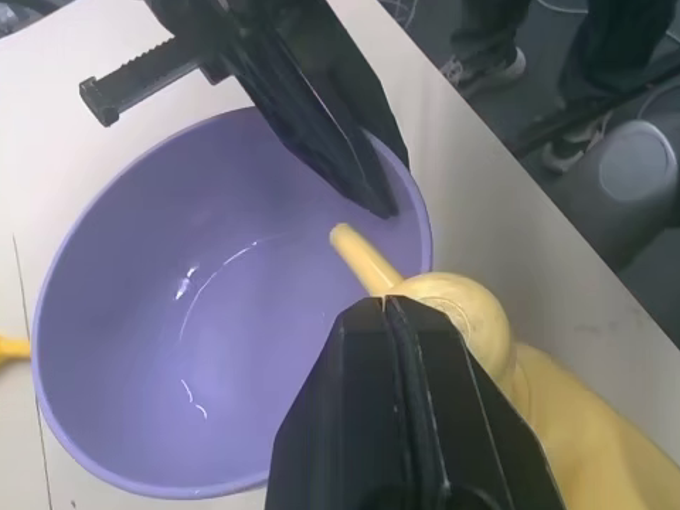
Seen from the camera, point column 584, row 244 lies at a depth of 0.34 metres.
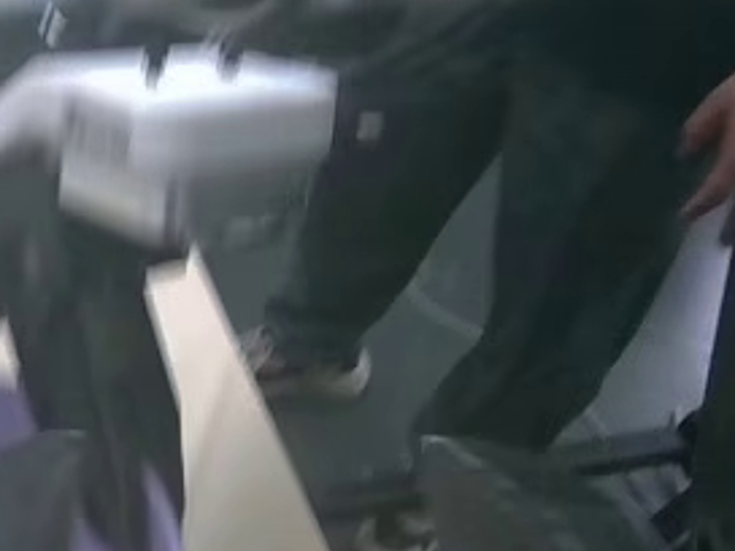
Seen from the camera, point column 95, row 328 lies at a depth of 0.24 metres.
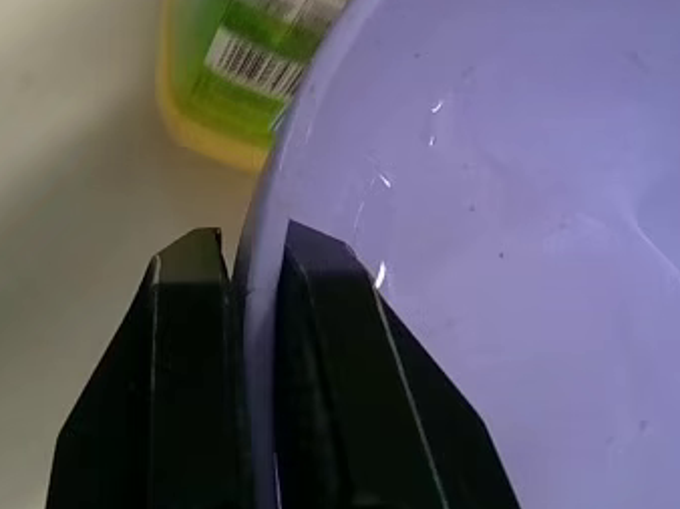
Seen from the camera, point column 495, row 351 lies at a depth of 0.14 metres.
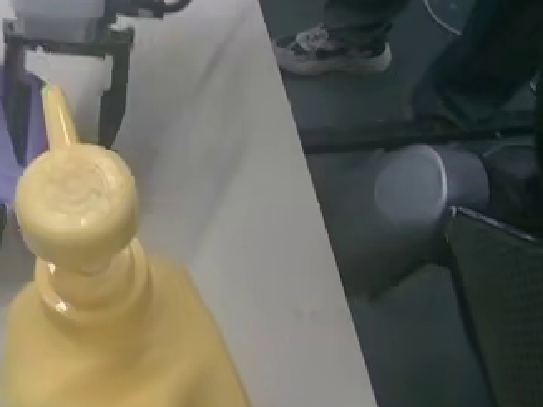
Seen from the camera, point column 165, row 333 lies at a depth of 0.18 metres.
